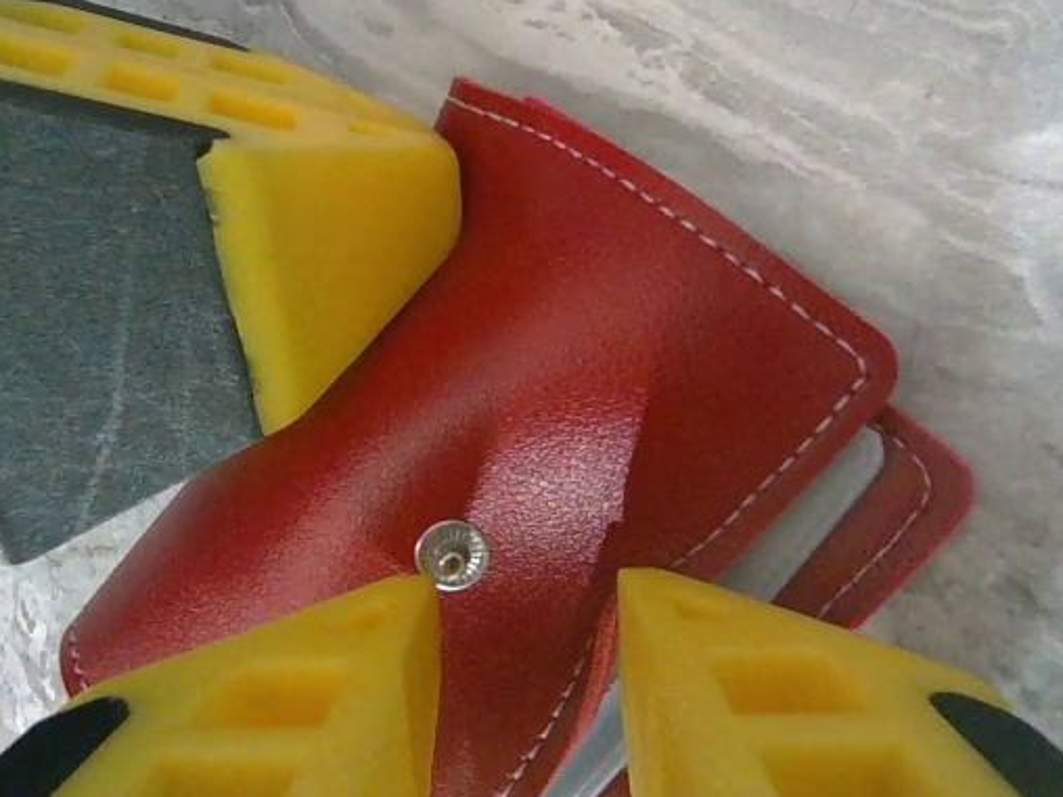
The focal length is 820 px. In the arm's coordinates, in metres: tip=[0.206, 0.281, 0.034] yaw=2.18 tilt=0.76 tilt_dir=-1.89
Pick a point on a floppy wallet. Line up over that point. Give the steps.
Floppy wallet: pixel (614, 388)
Spot straight below the gripper: (549, 599)
Gap right in the picture ≈ 0.009 m
Gap up in the picture ≈ 0.025 m
Picture right, in the arm's axes = (cos(yaw), sin(yaw)) = (cos(2.18), sin(2.18)) = (-0.572, 0.820)
Picture up, in the arm's axes = (-sin(yaw), cos(yaw)) = (-0.820, -0.572)
Move = gap right · picture right + gap up · picture up = 0.009 · (-0.572, 0.820) + 0.025 · (-0.820, -0.572) = (-0.026, -0.007) m
Target = tip + move = (0.206, 0.281) + (-0.026, -0.007) = (0.180, 0.274) m
Distance to move = √((-0.026)² + (-0.007)²) = 0.027 m
Already lined up (within 0.02 m)? 0.027 ≥ 0.02, so no
